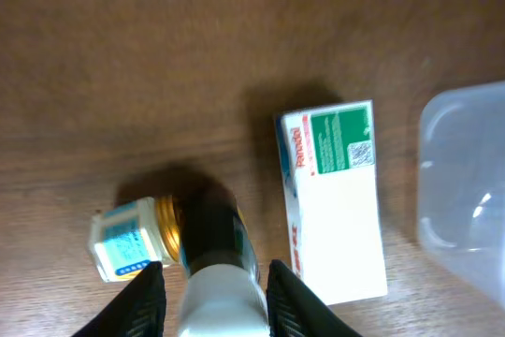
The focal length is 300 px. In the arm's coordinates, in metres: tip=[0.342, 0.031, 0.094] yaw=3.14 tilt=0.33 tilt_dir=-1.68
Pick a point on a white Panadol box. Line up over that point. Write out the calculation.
White Panadol box: pixel (326, 148)
Where the gripper would land: (215, 276)
Gap right in the image ~ 0.064 m
Gap up in the image ~ 0.036 m
Image right, in the arm's axes = (cos(yaw), sin(yaw)) = (cos(3.14), sin(3.14)) = (-1.000, 0.002)
Image up, in the arm's axes = (-sin(yaw), cos(yaw)) = (-0.002, -1.000)
Move = gap right * image right + gap up * image up = 0.064 * (-1.000, 0.002) + 0.036 * (-0.002, -1.000) = (-0.064, -0.036) m
Target = tip + move = (0.342, 0.031) + (-0.064, -0.036) = (0.278, -0.005) m
Distance to move = sqrt((-0.064)**2 + (-0.036)**2) = 0.073 m
Lined up to begin with (within 0.02 m)? 0.073 >= 0.02, so no
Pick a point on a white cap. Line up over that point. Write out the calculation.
White cap: pixel (223, 308)
Where the gripper would land: (215, 276)
Gap right in the image ~ 0.002 m
Gap up in the image ~ -0.005 m
Image right, in the arm's axes = (cos(yaw), sin(yaw)) = (cos(3.14), sin(3.14)) = (-1.000, 0.002)
Image up, in the arm's axes = (-sin(yaw), cos(yaw)) = (-0.002, -1.000)
Move = gap right * image right + gap up * image up = 0.002 * (-1.000, 0.002) + (-0.005) * (-0.002, -1.000) = (-0.002, 0.005) m
Target = tip + move = (0.342, 0.031) + (-0.002, 0.005) = (0.340, 0.036) m
Distance to move = sqrt((-0.002)**2 + 0.005**2) = 0.005 m
Lined up to begin with (within 0.02 m)? 0.005 < 0.02, so yes
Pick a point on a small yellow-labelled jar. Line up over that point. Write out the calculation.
Small yellow-labelled jar: pixel (136, 238)
Where the gripper would land: (215, 276)
Gap right in the image ~ -0.040 m
Gap up in the image ~ -0.011 m (measured in the arm's xy plane; from this camera angle, the point appears above the landing spot)
Image right, in the arm's axes = (cos(yaw), sin(yaw)) = (cos(3.14), sin(3.14)) = (-1.000, 0.002)
Image up, in the arm's axes = (-sin(yaw), cos(yaw)) = (-0.002, -1.000)
Move = gap right * image right + gap up * image up = -0.040 * (-1.000, 0.002) + (-0.011) * (-0.002, -1.000) = (0.040, 0.011) m
Target = tip + move = (0.342, 0.031) + (0.040, 0.011) = (0.382, 0.042) m
Distance to move = sqrt(0.040**2 + 0.011**2) = 0.041 m
Lined up to begin with (within 0.02 m)? 0.041 >= 0.02, so no
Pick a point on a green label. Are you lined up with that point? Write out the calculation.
Green label: pixel (341, 127)
Where the gripper would land: (215, 276)
Gap right in the image ~ 0.072 m
Gap up in the image ~ 0.047 m
Image right, in the arm's axes = (cos(yaw), sin(yaw)) = (cos(3.14), sin(3.14)) = (-1.000, 0.002)
Image up, in the arm's axes = (-sin(yaw), cos(yaw)) = (-0.002, -1.000)
Move = gap right * image right + gap up * image up = 0.072 * (-1.000, 0.002) + 0.047 * (-0.002, -1.000) = (-0.072, -0.047) m
Target = tip + move = (0.342, 0.031) + (-0.072, -0.047) = (0.270, -0.016) m
Distance to move = sqrt((-0.072)**2 + (-0.047)**2) = 0.086 m
Lined up (within 0.02 m)? 0.086 >= 0.02, so no
